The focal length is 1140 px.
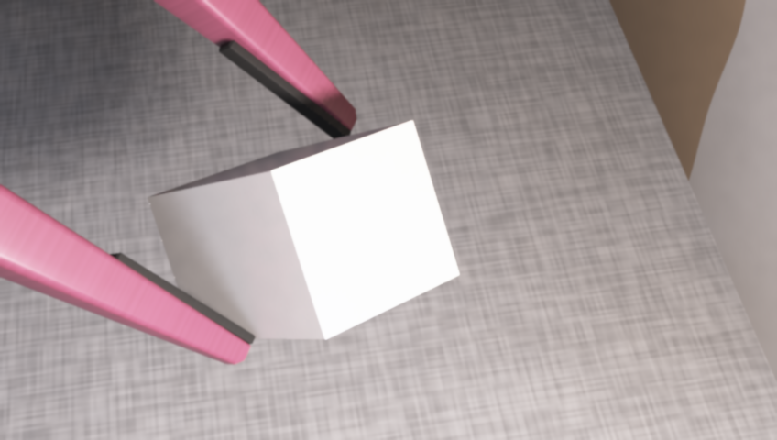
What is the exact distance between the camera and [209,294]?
270mm

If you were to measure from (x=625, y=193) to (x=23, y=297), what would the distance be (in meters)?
0.293

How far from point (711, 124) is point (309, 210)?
0.346 m

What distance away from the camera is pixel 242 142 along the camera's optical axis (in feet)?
1.926

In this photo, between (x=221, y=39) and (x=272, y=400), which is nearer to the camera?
(x=221, y=39)

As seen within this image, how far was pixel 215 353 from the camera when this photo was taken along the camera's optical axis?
0.250 m

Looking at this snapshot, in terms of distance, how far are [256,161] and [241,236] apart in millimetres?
41

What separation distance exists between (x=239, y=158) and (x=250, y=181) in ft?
1.131

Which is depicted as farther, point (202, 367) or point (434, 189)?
point (434, 189)

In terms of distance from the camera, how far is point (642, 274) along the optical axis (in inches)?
21.19

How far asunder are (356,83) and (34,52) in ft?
0.585

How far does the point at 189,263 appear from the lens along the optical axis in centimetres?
27.2

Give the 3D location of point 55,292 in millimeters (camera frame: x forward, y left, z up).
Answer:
(231, 67, -15)

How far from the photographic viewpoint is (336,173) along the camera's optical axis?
0.242 m

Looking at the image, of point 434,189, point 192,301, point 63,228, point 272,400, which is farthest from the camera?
point 434,189

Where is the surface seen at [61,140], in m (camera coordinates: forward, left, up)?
(0.587, 0.167, 0.041)

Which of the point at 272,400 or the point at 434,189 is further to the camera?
the point at 434,189

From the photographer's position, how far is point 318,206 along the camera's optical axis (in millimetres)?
239

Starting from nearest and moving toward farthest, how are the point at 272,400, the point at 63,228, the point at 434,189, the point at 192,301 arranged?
the point at 63,228 < the point at 192,301 < the point at 272,400 < the point at 434,189

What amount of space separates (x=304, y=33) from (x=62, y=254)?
427 millimetres

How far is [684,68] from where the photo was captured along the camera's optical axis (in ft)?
1.838

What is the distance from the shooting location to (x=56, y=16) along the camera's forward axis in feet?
2.115

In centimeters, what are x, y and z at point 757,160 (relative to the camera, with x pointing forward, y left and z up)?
(49.4, -15.9, 2.5)
